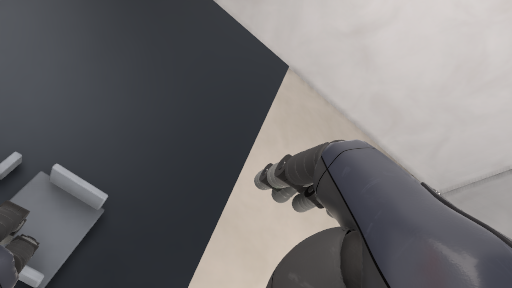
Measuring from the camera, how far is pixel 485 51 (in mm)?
2004

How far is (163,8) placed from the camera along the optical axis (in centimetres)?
80.9

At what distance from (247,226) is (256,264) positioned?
18.7 centimetres

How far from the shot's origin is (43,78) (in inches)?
21.48

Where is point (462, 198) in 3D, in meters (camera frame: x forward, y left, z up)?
(2.718, -1.808, -0.477)

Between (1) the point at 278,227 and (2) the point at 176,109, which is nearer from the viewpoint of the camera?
(2) the point at 176,109

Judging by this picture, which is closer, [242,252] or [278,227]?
[242,252]

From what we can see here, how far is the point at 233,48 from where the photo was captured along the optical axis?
901 mm

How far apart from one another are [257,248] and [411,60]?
167.7cm

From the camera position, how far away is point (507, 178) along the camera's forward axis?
8.204 ft

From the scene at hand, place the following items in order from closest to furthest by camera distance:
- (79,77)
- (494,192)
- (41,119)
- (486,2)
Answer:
1. (41,119)
2. (79,77)
3. (486,2)
4. (494,192)

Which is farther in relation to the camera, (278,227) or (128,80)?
(278,227)

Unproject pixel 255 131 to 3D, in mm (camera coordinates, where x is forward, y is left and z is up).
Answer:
(791, 1, 32)

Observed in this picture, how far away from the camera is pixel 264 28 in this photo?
7.733 feet

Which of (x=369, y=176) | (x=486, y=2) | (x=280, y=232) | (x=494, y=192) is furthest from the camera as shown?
(x=494, y=192)

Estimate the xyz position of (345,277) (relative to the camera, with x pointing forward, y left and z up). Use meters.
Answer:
(0.090, -0.026, -0.039)

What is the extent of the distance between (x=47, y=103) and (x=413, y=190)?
0.599 m

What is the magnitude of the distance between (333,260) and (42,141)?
548mm

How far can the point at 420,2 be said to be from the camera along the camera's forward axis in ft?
6.334

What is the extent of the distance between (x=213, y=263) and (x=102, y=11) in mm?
1097

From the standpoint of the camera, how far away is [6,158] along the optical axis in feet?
1.445

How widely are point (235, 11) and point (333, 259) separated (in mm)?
2477

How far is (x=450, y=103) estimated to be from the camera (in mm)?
2309
